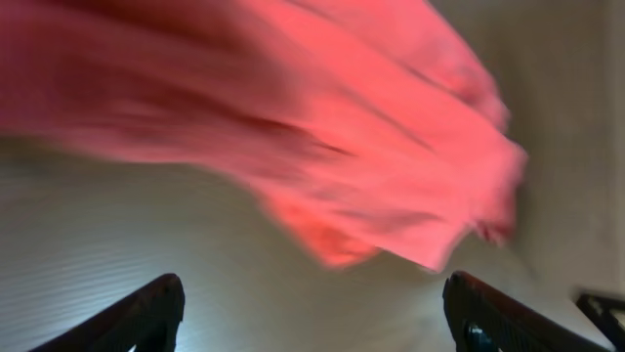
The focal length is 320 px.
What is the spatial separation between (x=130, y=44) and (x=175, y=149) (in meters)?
0.064

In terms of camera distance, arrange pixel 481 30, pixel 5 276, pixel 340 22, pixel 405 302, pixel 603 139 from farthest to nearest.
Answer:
pixel 603 139
pixel 481 30
pixel 405 302
pixel 340 22
pixel 5 276

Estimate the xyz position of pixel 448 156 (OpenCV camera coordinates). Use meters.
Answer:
(0.139, -0.020, 0.329)

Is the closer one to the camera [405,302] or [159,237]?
[159,237]

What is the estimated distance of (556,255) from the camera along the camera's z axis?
1.668 ft

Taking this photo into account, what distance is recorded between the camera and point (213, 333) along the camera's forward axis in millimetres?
207

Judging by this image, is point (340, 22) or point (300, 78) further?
point (340, 22)

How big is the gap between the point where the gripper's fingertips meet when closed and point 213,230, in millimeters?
129

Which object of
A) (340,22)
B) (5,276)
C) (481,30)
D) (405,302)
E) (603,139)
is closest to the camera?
(5,276)

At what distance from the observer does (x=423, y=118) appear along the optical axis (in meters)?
0.310

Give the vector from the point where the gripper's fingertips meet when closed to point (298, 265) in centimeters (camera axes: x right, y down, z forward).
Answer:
(-1.2, 3.4, 14.7)

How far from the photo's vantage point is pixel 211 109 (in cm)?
20.6

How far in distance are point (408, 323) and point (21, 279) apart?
0.983 feet

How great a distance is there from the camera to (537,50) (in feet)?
1.540

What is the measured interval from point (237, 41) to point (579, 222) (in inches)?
25.89

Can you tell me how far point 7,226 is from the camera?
0.152 metres

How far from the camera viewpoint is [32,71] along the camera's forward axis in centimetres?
15.7

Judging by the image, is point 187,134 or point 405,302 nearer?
point 187,134

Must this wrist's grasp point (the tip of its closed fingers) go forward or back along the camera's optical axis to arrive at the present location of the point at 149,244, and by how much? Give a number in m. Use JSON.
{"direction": "forward", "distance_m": 0.091}

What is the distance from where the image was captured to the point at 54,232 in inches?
6.37

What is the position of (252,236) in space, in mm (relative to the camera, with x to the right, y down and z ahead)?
(-44, 42, 222)

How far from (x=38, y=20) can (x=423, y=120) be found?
0.289 metres

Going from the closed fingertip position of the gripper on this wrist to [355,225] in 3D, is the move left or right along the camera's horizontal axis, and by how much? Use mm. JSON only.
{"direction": "right", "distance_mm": 36}

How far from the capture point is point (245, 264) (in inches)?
8.62

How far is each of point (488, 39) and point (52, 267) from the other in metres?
0.475

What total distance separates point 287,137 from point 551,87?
0.485m

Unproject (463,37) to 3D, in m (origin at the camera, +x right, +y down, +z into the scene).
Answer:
(0.171, -0.160, 0.363)
